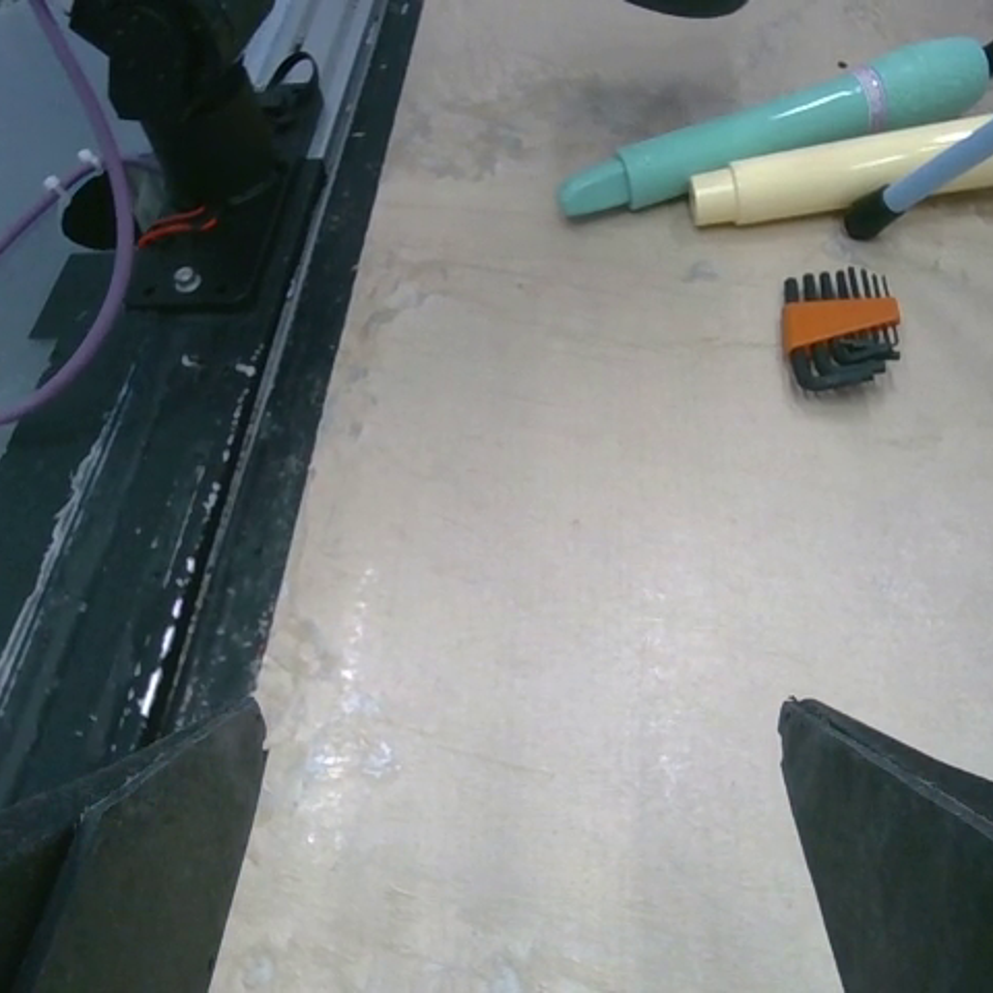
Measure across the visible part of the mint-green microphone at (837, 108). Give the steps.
True span: about 23.5 cm
Endpoints: (560, 188), (989, 65)
Apparent span = sqrt((989 - 560)^2 + (188 - 65)^2) = 446 px
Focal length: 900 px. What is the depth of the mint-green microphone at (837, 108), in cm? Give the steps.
Depth = focal length * true span / apparent span = 900 * 23.5 / 446 = 47.4 cm
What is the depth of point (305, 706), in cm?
34.0
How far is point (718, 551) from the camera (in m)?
0.359
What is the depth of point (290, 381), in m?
0.438
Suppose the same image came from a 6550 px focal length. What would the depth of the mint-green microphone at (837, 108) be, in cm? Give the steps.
Depth = focal length * true span / apparent span = 6550 * 23.5 / 446 = 345.1 cm
